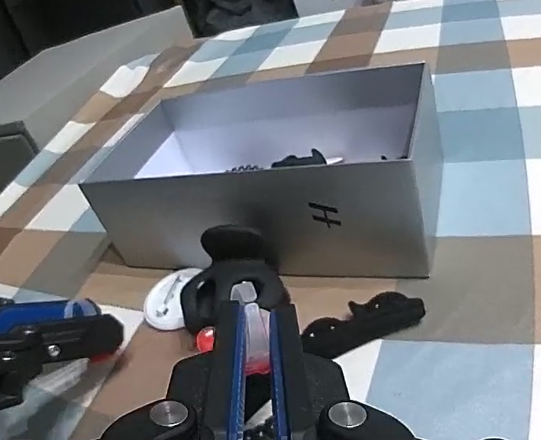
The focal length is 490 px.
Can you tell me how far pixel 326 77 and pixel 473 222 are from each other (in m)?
0.116

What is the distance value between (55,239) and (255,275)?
21.5 centimetres

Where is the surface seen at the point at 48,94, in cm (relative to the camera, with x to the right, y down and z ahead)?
(-28.7, -16.0, 56.5)

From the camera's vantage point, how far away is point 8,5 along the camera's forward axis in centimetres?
221.6

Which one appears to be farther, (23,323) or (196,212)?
(196,212)

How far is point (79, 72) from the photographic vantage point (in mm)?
601

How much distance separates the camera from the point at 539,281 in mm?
189

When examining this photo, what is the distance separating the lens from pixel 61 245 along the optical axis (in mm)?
344

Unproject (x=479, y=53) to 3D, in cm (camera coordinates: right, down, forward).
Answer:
(18.2, -14.1, 37.4)

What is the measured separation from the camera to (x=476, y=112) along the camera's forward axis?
30.5 centimetres

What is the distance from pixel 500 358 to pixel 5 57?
10.074 ft

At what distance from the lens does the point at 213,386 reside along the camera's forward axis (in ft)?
0.297

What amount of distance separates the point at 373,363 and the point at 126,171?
190mm

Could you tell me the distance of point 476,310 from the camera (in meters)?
0.191

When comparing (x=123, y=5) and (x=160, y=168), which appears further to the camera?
(x=123, y=5)

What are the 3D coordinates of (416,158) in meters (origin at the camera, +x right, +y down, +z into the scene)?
(0.059, -0.024, 0.187)

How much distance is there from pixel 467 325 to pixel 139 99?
1.555 feet

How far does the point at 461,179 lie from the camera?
0.850 ft

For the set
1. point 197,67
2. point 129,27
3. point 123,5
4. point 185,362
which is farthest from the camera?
point 123,5

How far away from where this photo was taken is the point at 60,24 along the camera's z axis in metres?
2.169

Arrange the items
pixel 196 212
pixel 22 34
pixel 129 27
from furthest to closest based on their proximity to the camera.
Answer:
pixel 22 34 → pixel 129 27 → pixel 196 212

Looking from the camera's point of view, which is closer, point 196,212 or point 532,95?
point 196,212

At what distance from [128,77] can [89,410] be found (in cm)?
50.1
